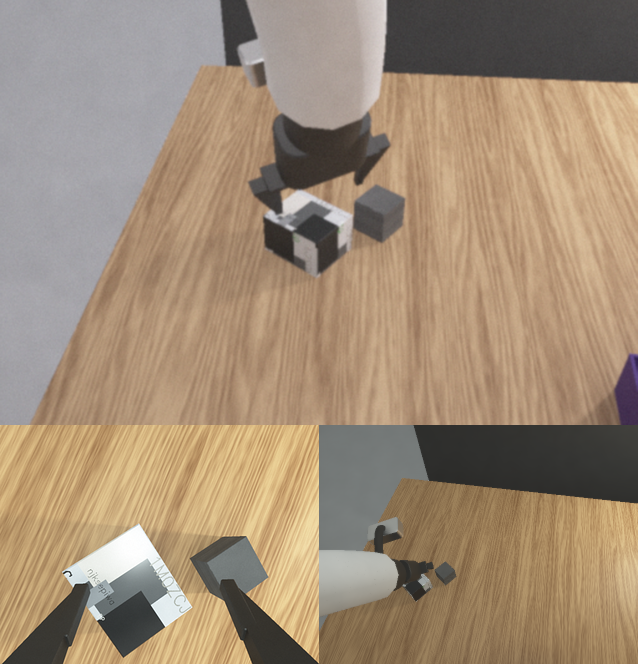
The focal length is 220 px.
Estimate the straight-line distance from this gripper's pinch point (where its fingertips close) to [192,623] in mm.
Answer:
81

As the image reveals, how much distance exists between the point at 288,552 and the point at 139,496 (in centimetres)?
14.1

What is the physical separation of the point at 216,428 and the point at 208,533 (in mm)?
86

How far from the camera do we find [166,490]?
0.560ft

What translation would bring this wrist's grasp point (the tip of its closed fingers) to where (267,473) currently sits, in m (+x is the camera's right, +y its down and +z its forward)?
(0.096, -0.084, 0.073)

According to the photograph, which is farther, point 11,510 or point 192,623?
point 192,623

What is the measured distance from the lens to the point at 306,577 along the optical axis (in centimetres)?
19.8

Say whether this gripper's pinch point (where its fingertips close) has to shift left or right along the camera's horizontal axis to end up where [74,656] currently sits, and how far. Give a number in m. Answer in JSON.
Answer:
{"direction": "left", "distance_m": 0.060}

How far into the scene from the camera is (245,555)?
14.8 cm

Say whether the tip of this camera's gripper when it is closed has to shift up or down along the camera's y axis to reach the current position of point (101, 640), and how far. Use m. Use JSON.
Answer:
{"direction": "down", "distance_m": 0.050}

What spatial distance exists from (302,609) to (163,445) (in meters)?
0.190

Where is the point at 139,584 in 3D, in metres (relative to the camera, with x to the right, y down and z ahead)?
(-0.012, 0.024, 0.127)

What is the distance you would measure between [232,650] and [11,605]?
0.577 feet

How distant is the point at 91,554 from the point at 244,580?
0.101 meters

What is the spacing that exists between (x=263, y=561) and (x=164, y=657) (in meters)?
0.116

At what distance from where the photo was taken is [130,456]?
165 millimetres

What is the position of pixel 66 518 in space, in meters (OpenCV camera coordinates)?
(-0.067, -0.019, 0.157)

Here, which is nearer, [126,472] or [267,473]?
[126,472]

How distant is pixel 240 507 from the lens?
0.603 feet

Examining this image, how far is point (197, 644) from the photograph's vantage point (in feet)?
0.585

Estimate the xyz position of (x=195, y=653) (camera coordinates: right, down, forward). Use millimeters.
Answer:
(29, 90, 178)

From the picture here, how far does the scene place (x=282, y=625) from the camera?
0.194 meters

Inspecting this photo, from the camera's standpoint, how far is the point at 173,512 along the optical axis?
0.172m

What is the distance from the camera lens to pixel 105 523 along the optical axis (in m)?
0.162
